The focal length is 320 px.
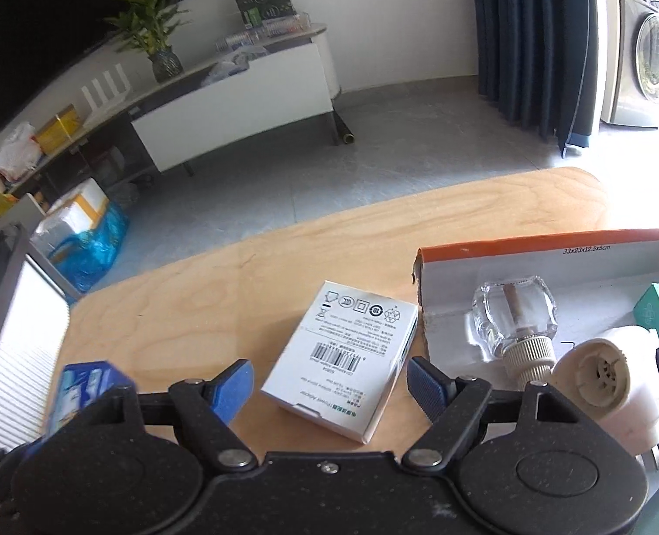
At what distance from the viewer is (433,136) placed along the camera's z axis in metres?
1.038

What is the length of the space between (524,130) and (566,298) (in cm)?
114.1

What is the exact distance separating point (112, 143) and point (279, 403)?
137.5 centimetres

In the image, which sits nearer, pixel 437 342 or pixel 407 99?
pixel 437 342

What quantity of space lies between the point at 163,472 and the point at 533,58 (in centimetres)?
125.8

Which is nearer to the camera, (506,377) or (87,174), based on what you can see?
(506,377)

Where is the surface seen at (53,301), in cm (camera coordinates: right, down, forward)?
(-52.6, 5.5, 45.4)

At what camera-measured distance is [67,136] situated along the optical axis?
906 mm

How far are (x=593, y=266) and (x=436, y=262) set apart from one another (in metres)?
0.108

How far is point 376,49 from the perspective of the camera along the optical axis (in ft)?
3.698

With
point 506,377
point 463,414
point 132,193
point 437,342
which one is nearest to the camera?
point 463,414

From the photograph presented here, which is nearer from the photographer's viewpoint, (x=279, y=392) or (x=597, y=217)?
(x=279, y=392)

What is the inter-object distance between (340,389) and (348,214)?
0.155 meters

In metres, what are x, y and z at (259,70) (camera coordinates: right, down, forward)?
(-0.189, -0.544, 0.766)

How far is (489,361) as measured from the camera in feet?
0.511

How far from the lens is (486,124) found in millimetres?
1049

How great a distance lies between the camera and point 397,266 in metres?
0.216

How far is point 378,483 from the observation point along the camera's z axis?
49mm

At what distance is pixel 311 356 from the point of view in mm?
157

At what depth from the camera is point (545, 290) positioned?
15.5 cm

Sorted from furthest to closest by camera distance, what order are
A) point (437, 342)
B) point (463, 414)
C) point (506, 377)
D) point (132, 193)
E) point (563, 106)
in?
point (132, 193) > point (563, 106) > point (437, 342) > point (506, 377) > point (463, 414)

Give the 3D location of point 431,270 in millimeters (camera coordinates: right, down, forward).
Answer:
(52, 1, 162)

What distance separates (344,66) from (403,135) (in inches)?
17.00
